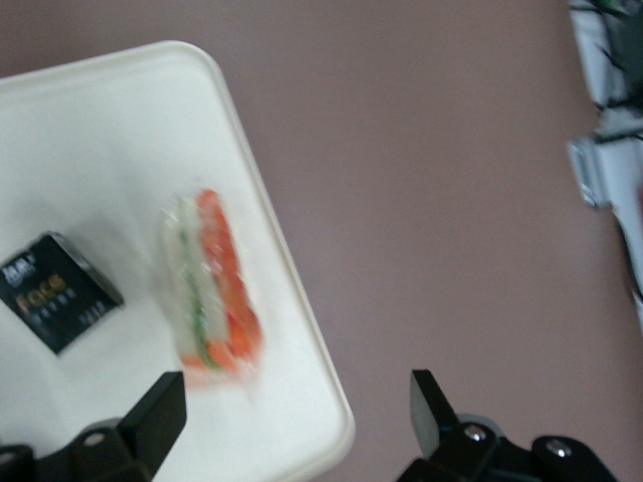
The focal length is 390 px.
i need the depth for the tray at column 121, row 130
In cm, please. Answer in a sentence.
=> The tray at column 121, row 130 sits about 30.7 centimetres away.
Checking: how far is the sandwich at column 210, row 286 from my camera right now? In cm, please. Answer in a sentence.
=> The sandwich at column 210, row 286 sits about 28.8 centimetres away.
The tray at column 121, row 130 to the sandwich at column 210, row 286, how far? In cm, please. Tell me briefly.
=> roughly 14.7 centimetres
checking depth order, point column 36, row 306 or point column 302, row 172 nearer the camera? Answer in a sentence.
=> Point column 36, row 306 is closest.
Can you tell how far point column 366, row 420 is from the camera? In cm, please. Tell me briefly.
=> 35.8 centimetres or so.
